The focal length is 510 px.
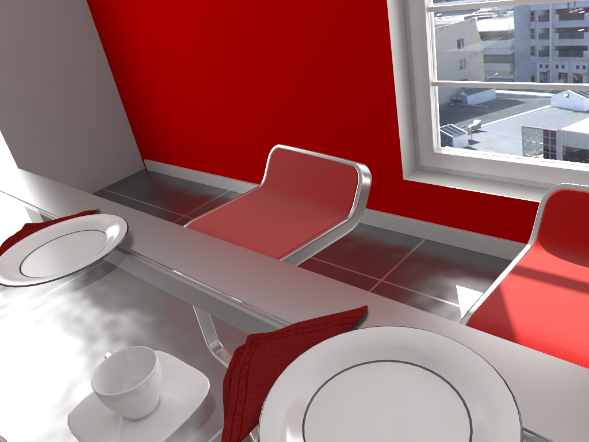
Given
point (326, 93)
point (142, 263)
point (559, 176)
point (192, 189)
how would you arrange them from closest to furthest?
point (142, 263), point (559, 176), point (326, 93), point (192, 189)

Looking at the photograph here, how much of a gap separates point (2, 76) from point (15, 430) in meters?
3.46

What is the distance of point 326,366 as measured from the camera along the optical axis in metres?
0.50

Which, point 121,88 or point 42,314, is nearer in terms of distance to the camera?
point 42,314

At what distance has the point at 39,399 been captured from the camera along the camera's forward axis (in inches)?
21.4

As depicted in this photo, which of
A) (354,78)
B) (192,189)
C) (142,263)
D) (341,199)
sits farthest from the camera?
(192,189)

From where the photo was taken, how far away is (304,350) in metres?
0.53

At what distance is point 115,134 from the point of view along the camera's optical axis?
3.99 metres

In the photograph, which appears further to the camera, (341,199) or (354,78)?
(354,78)

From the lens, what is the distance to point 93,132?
152 inches

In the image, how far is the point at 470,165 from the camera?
2.30 metres

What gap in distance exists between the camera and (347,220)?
130cm

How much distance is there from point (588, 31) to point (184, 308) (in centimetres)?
179

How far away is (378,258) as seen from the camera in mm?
2446

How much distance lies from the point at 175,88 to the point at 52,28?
98 centimetres

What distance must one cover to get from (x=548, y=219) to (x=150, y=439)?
35.5 inches

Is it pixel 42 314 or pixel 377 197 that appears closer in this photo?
pixel 42 314

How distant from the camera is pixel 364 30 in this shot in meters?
2.22

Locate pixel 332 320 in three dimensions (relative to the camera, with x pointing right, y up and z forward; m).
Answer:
(0.04, -0.11, 0.56)

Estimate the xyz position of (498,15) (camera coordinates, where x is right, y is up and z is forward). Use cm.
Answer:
(78, 78, 194)

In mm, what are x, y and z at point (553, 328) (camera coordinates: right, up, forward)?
(429, -179, 846)

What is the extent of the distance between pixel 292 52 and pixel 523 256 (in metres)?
1.84

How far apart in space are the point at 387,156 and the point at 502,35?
73 centimetres
